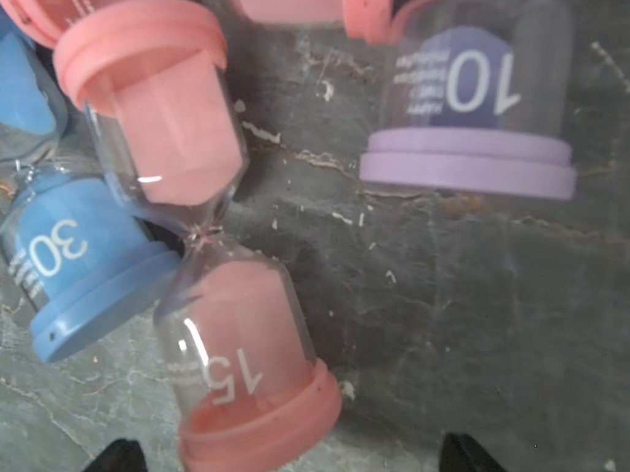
Q1. Can you tell if the spot at (136, 114) is more than 14 centimetres away from the camera?
[A] Yes
[B] No
A1. B

Q2. Camera-to-spot at (354, 239) range?
[A] 28 centimetres
[B] 12 centimetres
[C] 19 centimetres
[D] 42 centimetres
A2. B

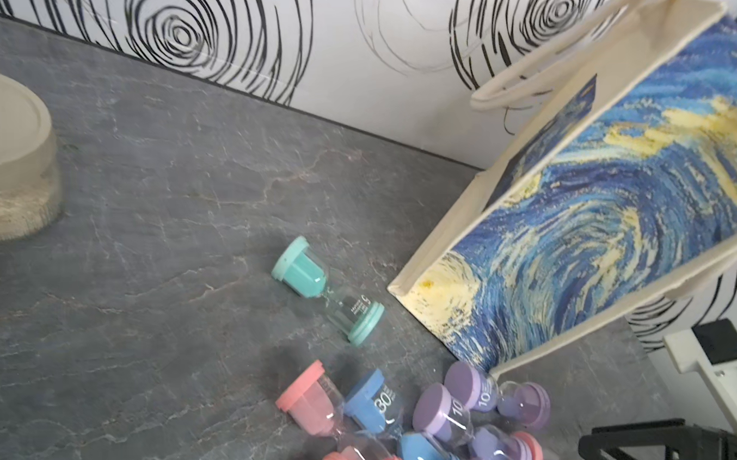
Q3. Can you tell if the spot at (372, 33) is more than 110 centimetres away from the camera?
[A] No
[B] Yes
A3. A

Q4. Camera-to-spot at (179, 366) range?
[A] 25 centimetres
[B] 41 centimetres
A4. A

